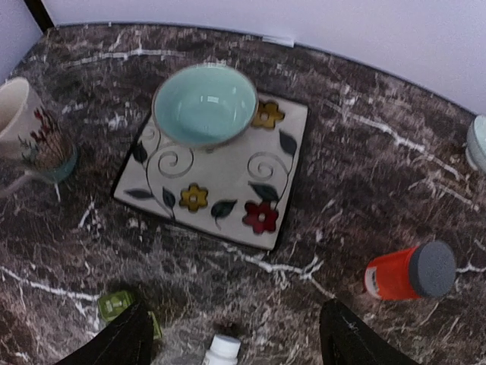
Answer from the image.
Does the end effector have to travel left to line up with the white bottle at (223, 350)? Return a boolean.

true

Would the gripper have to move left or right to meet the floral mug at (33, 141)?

left

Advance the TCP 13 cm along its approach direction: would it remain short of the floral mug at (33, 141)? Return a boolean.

true

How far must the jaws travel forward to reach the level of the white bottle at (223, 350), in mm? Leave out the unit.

66

